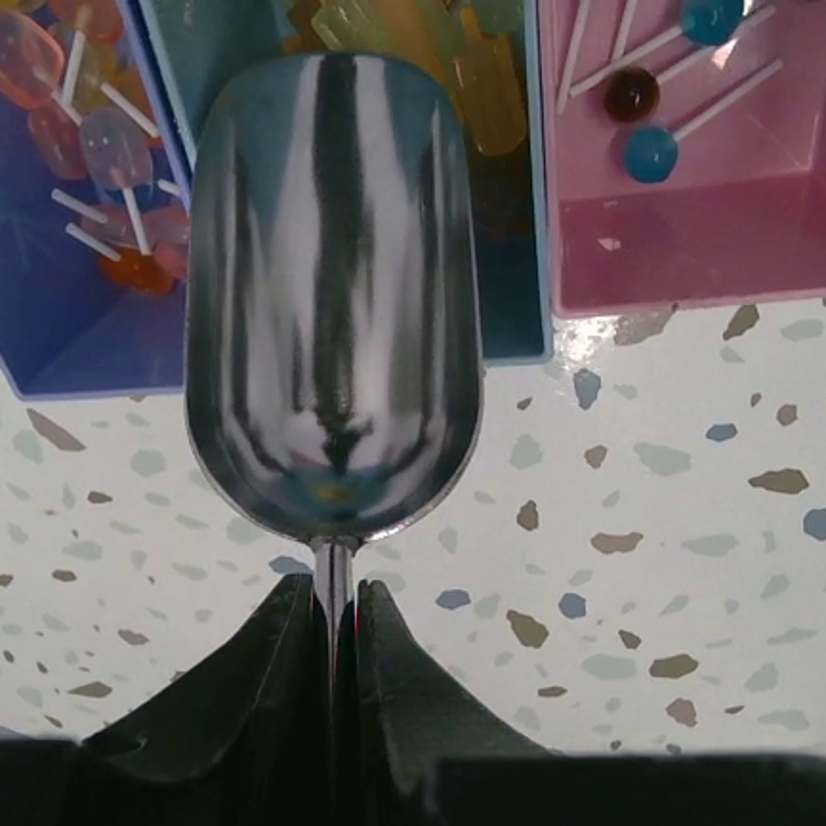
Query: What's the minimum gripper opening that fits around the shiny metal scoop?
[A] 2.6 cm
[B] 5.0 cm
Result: B
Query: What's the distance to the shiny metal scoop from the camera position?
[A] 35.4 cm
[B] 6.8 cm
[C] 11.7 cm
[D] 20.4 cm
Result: C
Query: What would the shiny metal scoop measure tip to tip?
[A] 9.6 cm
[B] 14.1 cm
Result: A
